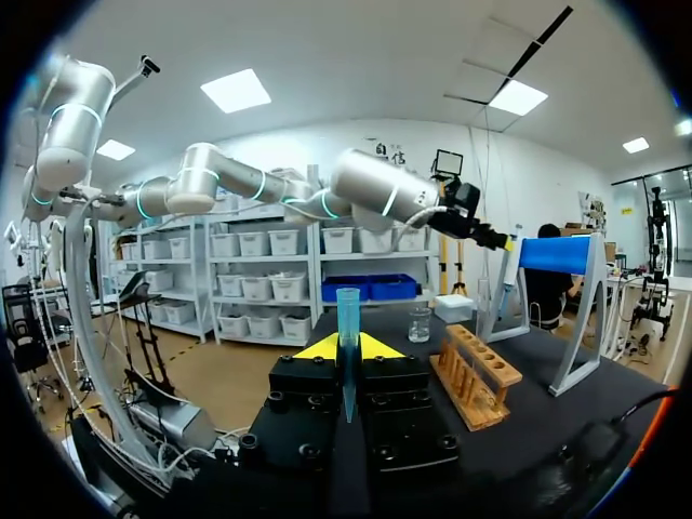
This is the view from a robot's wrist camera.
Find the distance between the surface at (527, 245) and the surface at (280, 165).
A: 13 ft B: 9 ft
B
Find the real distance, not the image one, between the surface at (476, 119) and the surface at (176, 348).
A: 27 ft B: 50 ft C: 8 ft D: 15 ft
D
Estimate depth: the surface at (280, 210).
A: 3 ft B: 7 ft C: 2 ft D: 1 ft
B
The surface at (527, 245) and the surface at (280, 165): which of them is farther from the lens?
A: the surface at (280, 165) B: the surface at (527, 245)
A
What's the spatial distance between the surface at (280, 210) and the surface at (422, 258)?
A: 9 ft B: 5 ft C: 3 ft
B
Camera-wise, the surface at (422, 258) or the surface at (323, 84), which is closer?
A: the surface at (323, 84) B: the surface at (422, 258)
A
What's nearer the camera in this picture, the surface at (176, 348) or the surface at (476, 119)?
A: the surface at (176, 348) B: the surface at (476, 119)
A
